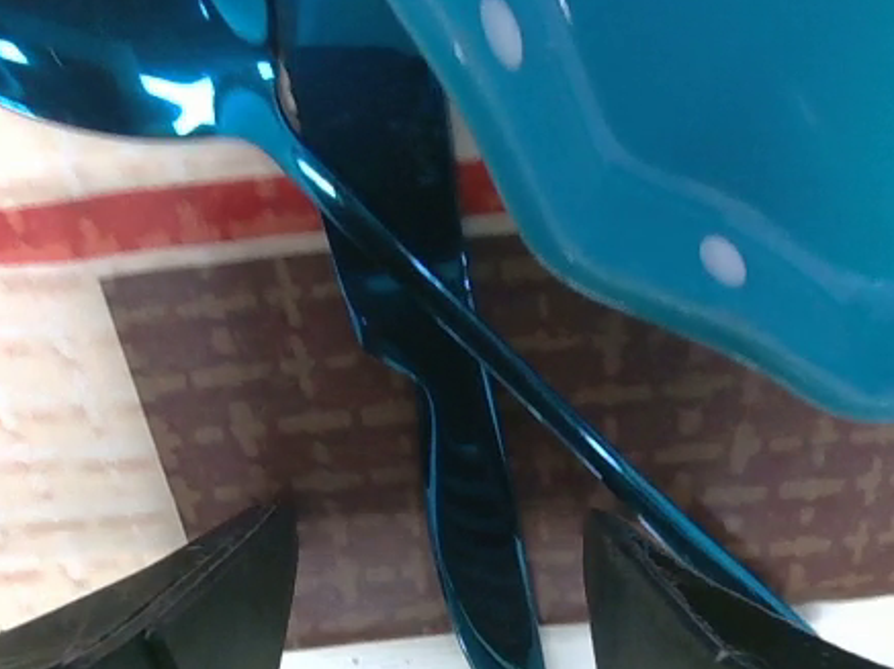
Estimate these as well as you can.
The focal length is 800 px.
Input: Fingertips to the spoon at (x=138, y=33), what's the distance? (Unit: centimetres) Return JSON.
Output: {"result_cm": 9.0}
